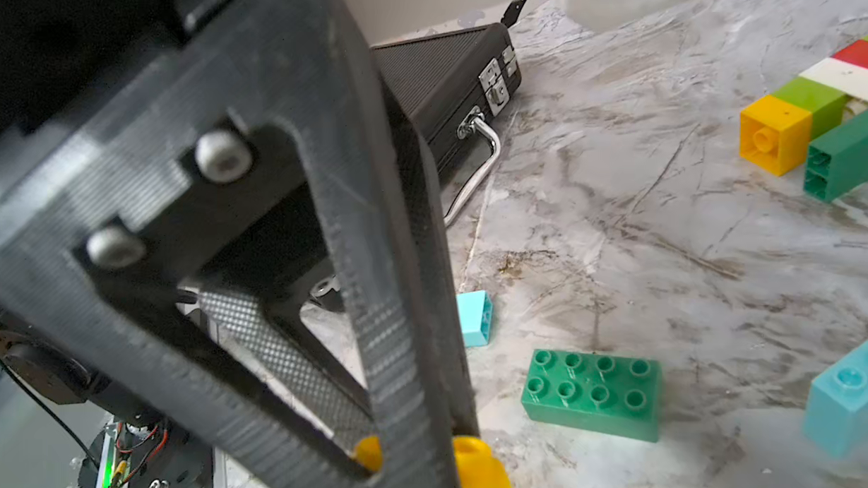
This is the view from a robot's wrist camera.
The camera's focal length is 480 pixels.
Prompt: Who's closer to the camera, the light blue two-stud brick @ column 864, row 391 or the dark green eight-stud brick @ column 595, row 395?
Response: The light blue two-stud brick.

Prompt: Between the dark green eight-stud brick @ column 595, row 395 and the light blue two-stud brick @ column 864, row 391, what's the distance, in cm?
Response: Approximately 9.9cm.

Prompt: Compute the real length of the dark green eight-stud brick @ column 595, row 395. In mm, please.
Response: Approximately 64mm.

